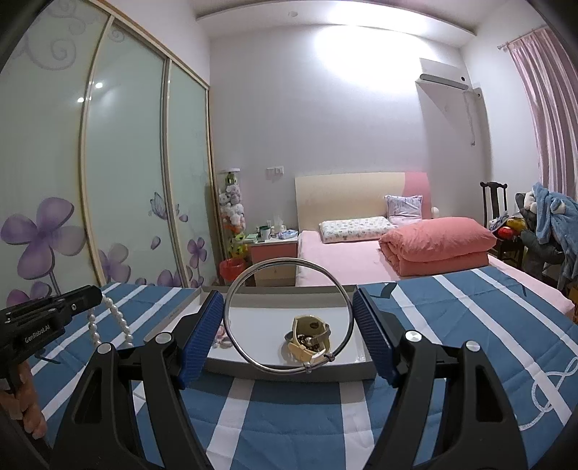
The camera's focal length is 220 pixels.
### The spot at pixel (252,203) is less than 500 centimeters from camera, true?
Yep.

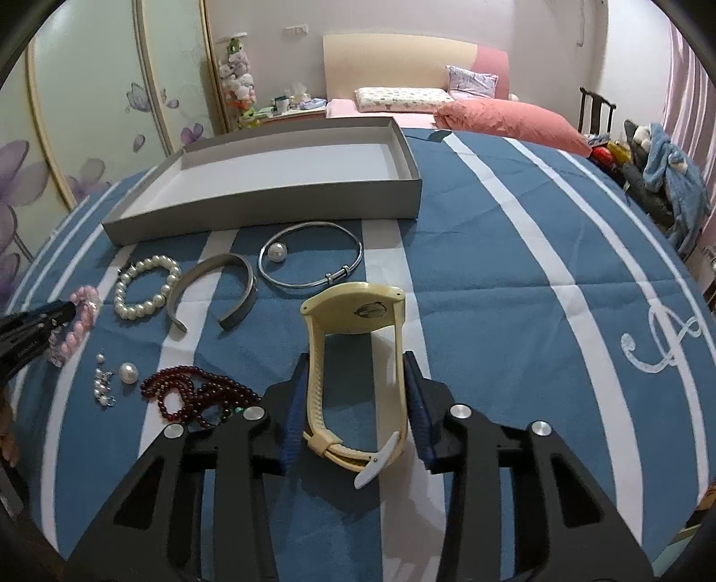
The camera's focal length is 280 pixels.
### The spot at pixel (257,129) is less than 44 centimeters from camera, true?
Yep.

